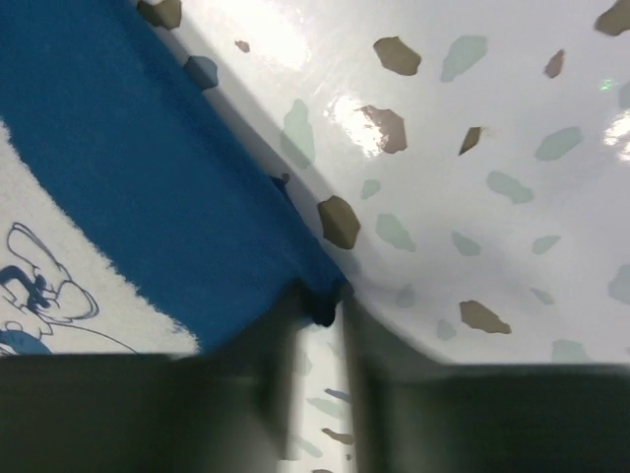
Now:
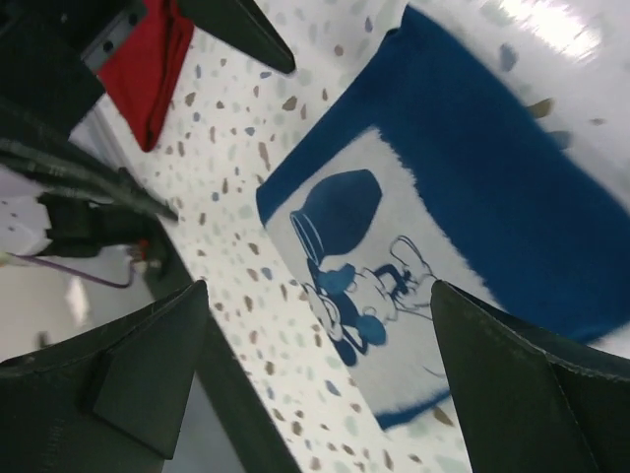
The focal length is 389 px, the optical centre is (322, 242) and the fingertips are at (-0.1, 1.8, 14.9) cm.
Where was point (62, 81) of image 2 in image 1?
out of view
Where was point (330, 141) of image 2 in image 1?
out of view
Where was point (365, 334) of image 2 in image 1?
[22, 350]
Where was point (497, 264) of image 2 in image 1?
[148, 268]
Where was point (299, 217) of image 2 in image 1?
out of view
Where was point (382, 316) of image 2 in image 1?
[33, 331]
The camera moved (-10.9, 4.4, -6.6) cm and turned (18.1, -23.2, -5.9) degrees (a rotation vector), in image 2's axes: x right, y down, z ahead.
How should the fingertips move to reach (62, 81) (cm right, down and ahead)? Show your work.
Match in image 1: out of view, so can't triangulate
Depth by eye ≈ 17.3 cm
Right of the camera ≈ -11.8 cm
Down from the camera ≈ -7.3 cm
From the fingertips = (right, down, depth) - fingertips = (-11.8, -7.3, 17.3) - (-0.1, 1.8, 14.9) = (-11.7, -9.1, 2.4) cm
Between the fingers? no
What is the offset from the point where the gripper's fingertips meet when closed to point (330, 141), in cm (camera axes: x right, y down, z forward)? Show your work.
Match in image 1: out of view, so can't triangulate
Depth by eye ≈ 28.7 cm
Right of the camera = (x - centre x) · depth / focal length = (330 - 322) · 28.7 / 389 = 0.6 cm
Down from the camera = (y - centre y) · depth / focal length = (141 - 242) · 28.7 / 389 = -7.5 cm
From the fingertips = (right, down, depth) - fingertips = (0.6, -7.5, 28.7) - (-0.1, 1.8, 14.9) = (0.7, -9.3, 13.8) cm
Between the fingers? no
